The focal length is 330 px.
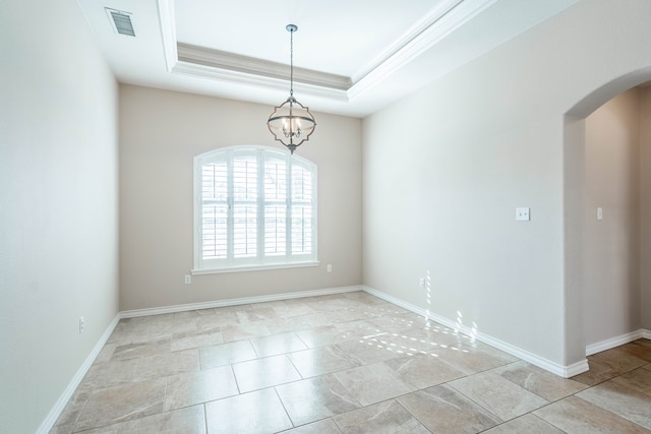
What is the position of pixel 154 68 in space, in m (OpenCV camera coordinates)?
(-1.98, -1.72, 3.78)

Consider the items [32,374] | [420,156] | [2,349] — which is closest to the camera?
[2,349]

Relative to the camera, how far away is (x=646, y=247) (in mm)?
3547

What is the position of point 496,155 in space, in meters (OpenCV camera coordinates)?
(1.73, -0.63, 3.30)

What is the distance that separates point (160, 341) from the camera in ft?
11.5

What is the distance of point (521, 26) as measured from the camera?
2.93 metres

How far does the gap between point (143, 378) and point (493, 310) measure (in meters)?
3.31

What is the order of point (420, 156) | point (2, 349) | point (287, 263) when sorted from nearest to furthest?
point (2, 349) → point (420, 156) → point (287, 263)

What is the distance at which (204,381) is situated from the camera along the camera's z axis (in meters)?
2.67

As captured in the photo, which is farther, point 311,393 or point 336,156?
point 336,156

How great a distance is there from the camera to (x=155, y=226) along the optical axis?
14.5ft

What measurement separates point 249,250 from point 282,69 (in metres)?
2.60

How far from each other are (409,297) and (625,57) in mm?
3339

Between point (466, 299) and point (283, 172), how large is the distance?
10.3 ft

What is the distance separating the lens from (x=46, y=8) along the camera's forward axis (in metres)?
2.10

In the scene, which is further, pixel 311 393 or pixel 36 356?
pixel 311 393

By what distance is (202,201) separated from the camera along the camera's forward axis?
4652mm

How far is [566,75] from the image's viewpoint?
8.79 ft

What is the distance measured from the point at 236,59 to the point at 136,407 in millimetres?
3762

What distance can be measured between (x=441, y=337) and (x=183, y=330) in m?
2.94

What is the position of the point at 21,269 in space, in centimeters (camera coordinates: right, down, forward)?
(-166, 29, 179)

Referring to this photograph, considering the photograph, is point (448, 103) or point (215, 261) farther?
point (215, 261)

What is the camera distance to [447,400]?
7.80ft
